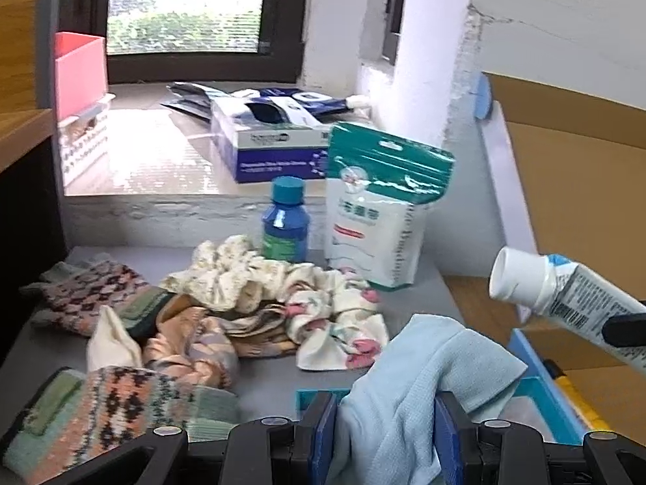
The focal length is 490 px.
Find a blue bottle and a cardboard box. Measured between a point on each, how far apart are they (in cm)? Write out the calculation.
Blue bottle: at (287, 220), depth ≈ 42.2 cm
Cardboard box: at (254, 149), depth ≈ 51.5 cm
Gap in the image plane ≈ 11.0 cm
Depth gap = 51.5 − 42.2 = 9.3 cm
Straight-line distance = √(gap in the image plane² + depth gap²) = √(11.0² + 9.3²) = 14.4 cm
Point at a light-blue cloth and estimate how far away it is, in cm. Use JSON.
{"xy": [384, 484], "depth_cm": 13.1}
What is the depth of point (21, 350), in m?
0.314
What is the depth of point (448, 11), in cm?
49.4
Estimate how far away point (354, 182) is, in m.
0.442
